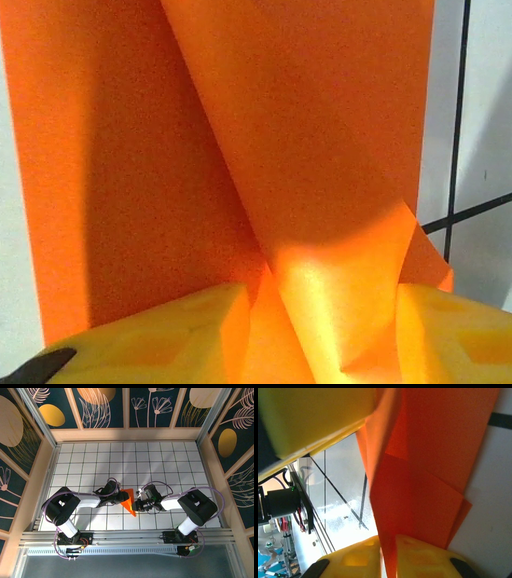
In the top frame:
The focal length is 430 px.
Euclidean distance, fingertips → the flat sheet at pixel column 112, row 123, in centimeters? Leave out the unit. 5.7
